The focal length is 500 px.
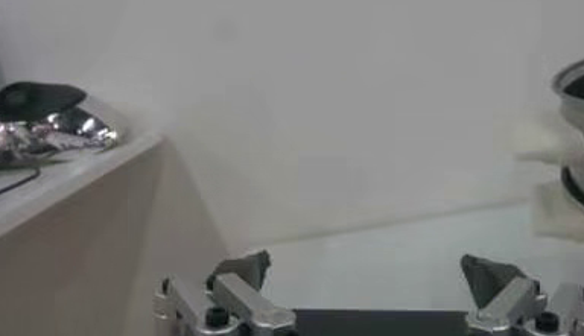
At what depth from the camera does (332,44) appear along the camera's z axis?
67.5cm

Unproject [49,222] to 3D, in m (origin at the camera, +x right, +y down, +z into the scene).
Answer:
(-0.387, 0.086, 0.857)

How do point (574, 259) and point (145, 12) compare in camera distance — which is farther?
point (145, 12)

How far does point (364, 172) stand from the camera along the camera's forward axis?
720 mm

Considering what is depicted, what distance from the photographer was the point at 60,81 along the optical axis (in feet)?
2.541

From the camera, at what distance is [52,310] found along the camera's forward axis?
3.011ft

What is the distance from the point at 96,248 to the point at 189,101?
0.303 meters

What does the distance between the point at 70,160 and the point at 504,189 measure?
1.896 feet

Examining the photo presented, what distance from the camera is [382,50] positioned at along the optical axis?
2.175ft

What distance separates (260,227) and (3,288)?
47.9 cm

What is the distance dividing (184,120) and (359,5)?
30.4 cm

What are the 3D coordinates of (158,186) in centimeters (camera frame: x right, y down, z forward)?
(-20.1, 2.7, 79.7)

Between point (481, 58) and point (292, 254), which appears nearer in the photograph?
point (481, 58)

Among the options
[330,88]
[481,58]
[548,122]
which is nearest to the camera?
[548,122]

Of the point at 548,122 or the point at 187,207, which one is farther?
the point at 187,207

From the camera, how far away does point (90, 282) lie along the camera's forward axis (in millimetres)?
880

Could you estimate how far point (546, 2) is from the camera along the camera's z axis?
1.958 ft

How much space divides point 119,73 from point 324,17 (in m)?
0.313

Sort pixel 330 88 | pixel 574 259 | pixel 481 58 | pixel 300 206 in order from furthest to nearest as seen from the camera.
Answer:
pixel 300 206 > pixel 330 88 > pixel 481 58 > pixel 574 259

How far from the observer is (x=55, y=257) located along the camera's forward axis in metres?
0.879

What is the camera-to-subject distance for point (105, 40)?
74.1 cm

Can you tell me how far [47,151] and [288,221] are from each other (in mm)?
341

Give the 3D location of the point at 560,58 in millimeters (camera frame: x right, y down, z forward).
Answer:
(353, -143, 614)
